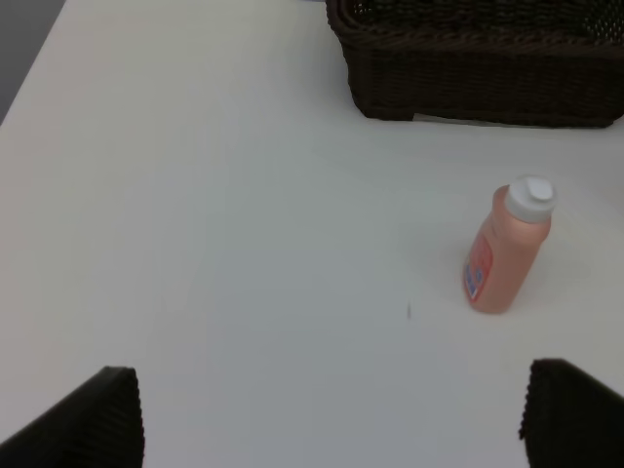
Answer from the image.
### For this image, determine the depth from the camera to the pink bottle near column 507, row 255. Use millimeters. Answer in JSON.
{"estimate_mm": 355}

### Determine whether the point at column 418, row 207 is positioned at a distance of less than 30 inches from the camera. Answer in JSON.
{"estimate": true}

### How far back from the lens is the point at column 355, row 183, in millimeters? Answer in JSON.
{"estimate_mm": 487}

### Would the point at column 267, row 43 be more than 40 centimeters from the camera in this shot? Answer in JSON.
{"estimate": true}

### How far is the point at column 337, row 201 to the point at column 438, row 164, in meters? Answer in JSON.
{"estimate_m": 0.096}

